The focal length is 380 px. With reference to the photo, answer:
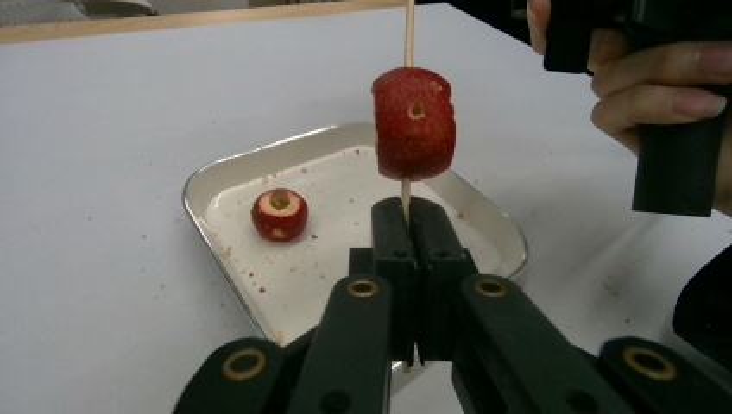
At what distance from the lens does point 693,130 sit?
0.132 metres

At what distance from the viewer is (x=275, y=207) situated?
19.6cm

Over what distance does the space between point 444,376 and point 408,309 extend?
0.350 ft

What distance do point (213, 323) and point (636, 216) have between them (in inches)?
11.21

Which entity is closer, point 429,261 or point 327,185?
point 429,261

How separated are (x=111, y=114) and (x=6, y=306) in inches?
6.00

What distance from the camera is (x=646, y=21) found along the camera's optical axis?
0.122 meters

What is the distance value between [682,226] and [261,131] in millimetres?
311

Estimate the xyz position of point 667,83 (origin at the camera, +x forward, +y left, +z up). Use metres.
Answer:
(0.131, -0.106, 0.044)

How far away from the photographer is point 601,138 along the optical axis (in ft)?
1.122

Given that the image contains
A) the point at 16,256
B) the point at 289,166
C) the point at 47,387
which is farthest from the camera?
the point at 289,166

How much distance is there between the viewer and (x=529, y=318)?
0.201 feet

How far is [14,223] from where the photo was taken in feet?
0.623

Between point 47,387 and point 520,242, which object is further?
point 520,242

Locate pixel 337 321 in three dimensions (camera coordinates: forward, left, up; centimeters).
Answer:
(6.2, 0.5, -1.9)

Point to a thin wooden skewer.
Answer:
[410,33]

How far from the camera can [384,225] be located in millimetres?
91

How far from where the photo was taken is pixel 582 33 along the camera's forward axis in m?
0.155
